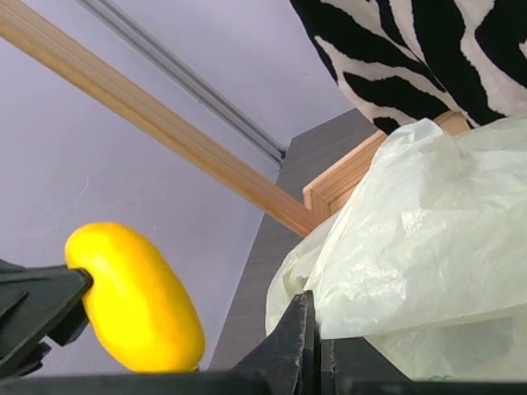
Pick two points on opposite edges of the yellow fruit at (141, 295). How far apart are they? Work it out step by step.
Physical span ≈ 6.0 cm
Endpoints: (89, 318), (178, 280)
Span in the image = √((178 - 89)² + (318 - 280)²) = 97 px
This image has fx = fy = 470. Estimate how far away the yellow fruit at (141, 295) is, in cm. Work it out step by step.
Depth = focal length × physical span / span in the image = 470 × 6.0 / 97 = 29.1 cm
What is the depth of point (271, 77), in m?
0.880
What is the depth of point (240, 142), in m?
0.998
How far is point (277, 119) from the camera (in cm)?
97.5
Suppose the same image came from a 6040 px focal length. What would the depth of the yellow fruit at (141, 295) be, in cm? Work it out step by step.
Depth = focal length × physical span / span in the image = 6040 × 6.0 / 97 = 373.6 cm
